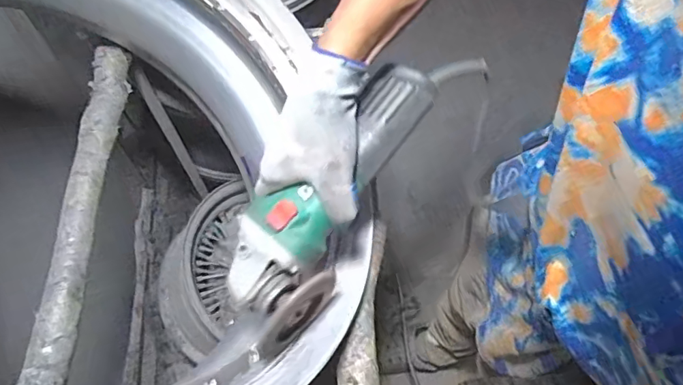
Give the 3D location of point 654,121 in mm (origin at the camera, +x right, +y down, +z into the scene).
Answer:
(134, -30, 214)

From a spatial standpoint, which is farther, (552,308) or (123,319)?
(123,319)

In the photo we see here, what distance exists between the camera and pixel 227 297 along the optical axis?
38.84 inches

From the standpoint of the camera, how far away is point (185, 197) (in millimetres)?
1477

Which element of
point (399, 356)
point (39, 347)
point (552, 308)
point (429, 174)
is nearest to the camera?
point (552, 308)

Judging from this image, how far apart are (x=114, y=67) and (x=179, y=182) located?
810mm

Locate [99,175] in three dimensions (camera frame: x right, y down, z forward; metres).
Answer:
(-0.302, -0.022, 0.625)

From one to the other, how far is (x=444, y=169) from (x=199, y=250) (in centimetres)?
72.1

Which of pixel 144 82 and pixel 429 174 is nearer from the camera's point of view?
pixel 144 82

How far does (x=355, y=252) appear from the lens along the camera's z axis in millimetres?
545

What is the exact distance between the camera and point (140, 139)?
140.4 centimetres

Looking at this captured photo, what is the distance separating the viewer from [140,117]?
138.8 centimetres

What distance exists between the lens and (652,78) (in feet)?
0.694

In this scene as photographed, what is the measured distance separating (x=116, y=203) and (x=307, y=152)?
42.49 inches

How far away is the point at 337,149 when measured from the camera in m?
0.406

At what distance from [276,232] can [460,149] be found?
1.060 m

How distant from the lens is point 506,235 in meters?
0.556

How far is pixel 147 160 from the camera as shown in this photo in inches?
55.79

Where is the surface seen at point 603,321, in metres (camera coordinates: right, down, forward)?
(0.160, 0.079, 0.307)

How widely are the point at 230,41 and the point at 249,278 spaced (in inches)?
12.96

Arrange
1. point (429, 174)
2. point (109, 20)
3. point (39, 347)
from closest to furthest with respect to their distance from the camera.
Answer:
point (39, 347)
point (109, 20)
point (429, 174)

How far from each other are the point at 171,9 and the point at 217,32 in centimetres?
6.3

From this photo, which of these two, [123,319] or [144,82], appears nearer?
[144,82]
